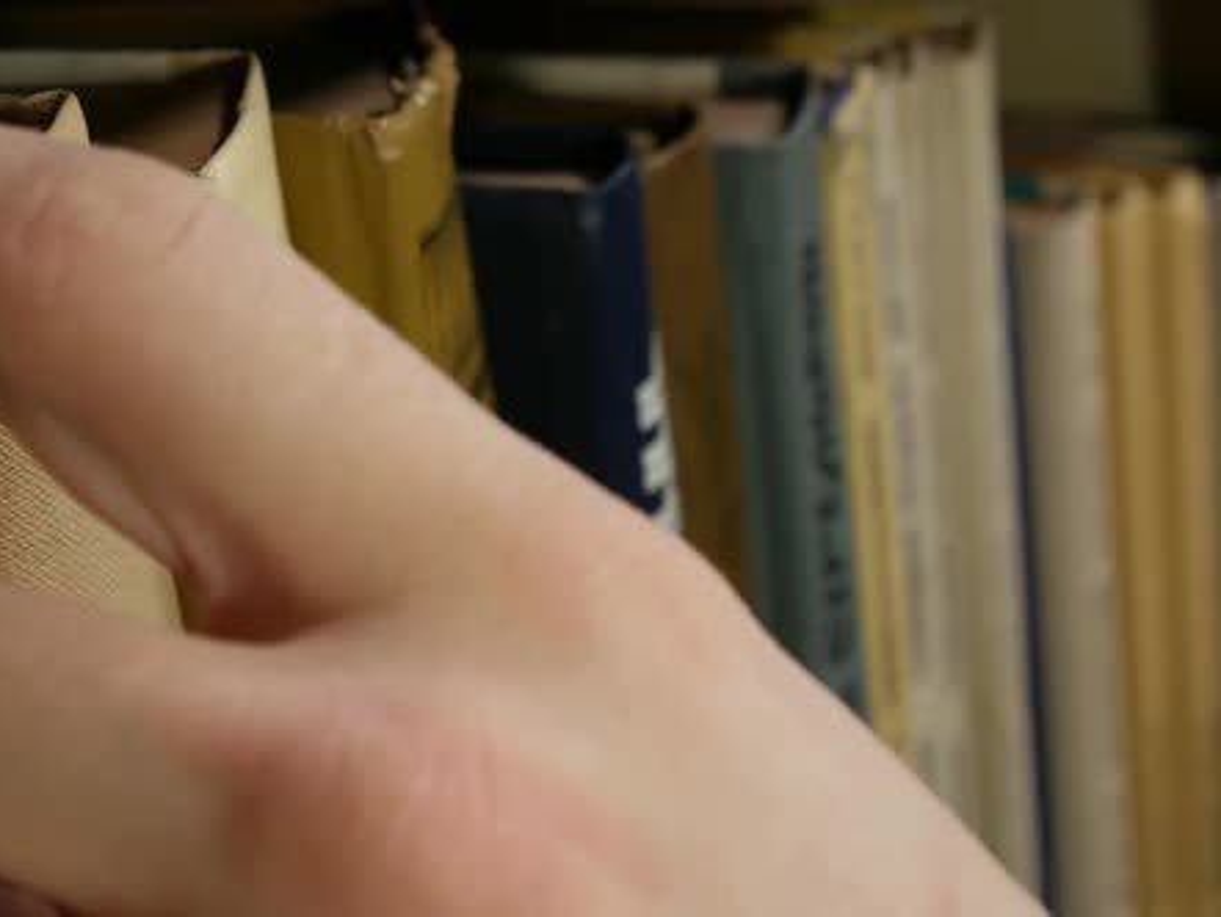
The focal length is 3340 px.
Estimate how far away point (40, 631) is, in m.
0.366
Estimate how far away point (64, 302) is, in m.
0.368
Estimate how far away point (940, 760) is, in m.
0.687
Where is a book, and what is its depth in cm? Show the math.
Location: (982, 437)
Edge pixels: (948, 31), (1031, 885)
Apparent span = √((1031 - 948)² + (885 - 31)²) = 858 px
Actual span ≈ 17.7 cm
Depth = focal length · actual span / apparent span = 3340 · 17.7 / 858 = 68.9 cm
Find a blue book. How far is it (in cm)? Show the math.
Location: (785, 371)
Edge pixels: (758, 78), (846, 702)
Apparent span = √((846 - 758)² + (702 - 78)²) = 630 px
Actual span ≈ 11.5 cm
Depth = focal length · actual span / apparent span = 3340 · 11.5 / 630 = 61.0 cm
